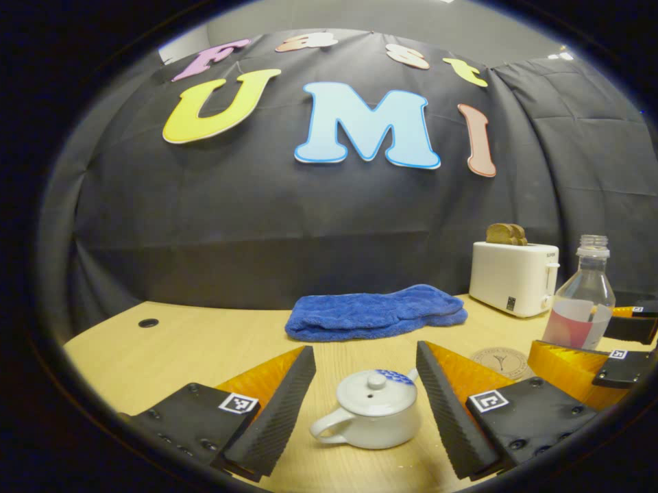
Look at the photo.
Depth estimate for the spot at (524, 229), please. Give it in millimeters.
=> That's 539 mm.
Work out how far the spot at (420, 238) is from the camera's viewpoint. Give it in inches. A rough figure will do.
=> It's roughly 20 in from the lens.
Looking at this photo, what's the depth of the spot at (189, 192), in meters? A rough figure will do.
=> Looks like 0.47 m.
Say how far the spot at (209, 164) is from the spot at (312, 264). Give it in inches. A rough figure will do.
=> Straight line: 16 in.
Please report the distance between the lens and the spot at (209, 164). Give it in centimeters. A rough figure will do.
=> It's 48 cm away.
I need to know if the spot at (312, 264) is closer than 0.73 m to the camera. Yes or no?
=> Yes
